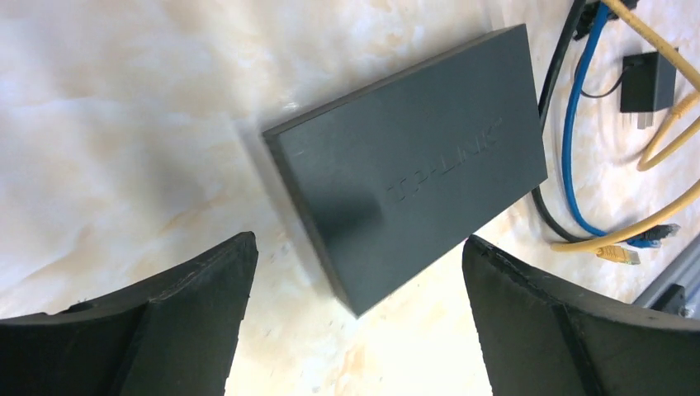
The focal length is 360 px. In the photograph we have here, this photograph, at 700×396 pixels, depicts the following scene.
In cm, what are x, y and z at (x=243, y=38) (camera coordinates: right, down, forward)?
(-4.8, -6.9, 15.3)

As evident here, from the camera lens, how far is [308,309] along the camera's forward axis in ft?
0.632

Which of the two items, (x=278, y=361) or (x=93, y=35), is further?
(x=278, y=361)

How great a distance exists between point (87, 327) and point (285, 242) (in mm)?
122

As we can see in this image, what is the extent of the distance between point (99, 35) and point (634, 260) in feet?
1.350

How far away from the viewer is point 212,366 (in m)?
0.107

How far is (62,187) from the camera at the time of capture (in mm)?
131

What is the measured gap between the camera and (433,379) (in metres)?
0.254

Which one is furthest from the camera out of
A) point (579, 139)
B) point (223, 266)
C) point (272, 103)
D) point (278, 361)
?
point (579, 139)

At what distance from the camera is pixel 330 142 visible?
15.4cm

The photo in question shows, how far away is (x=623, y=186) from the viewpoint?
0.340 m

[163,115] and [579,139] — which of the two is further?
[579,139]

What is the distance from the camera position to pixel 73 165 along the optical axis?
5.19 inches

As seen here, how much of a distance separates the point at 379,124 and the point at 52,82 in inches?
4.91

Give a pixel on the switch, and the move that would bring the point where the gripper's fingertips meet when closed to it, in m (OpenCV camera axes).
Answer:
[413,157], offset (0.029, -0.039, 0.028)

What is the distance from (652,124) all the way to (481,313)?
337 millimetres

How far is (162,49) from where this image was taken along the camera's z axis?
13.9 centimetres

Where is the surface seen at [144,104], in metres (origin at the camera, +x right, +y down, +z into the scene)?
(-0.083, -0.037, 0.139)
